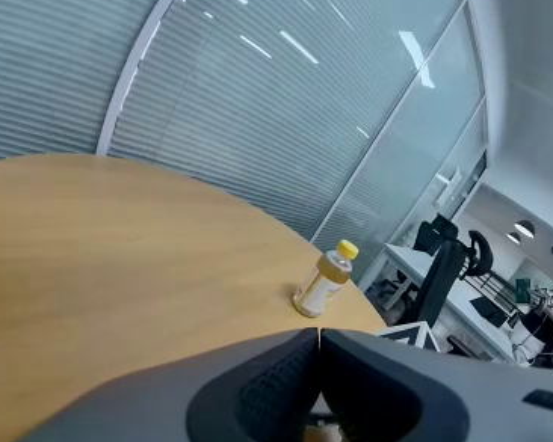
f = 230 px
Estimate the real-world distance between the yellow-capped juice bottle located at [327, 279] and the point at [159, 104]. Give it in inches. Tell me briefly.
The distance is about 26 inches.
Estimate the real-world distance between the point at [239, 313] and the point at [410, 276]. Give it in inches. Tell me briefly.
The distance is about 45 inches.
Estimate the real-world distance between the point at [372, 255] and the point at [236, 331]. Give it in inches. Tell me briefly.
The distance is about 77 inches.
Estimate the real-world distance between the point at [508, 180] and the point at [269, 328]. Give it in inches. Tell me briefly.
The distance is about 175 inches.
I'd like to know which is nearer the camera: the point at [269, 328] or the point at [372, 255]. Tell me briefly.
The point at [269, 328], by the look of it.
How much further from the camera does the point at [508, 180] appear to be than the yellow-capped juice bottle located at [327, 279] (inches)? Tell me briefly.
84 inches behind.
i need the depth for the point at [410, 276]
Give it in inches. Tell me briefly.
I'd say 45 inches.
